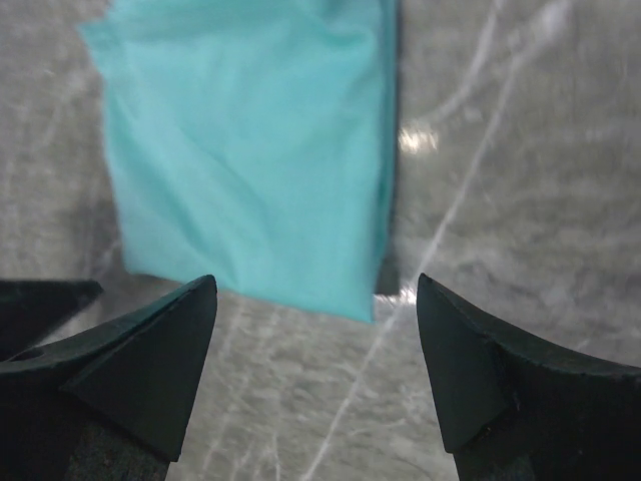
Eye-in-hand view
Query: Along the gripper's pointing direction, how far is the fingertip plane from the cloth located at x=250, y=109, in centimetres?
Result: About 13.8 centimetres
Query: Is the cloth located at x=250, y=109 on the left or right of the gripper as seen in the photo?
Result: Left
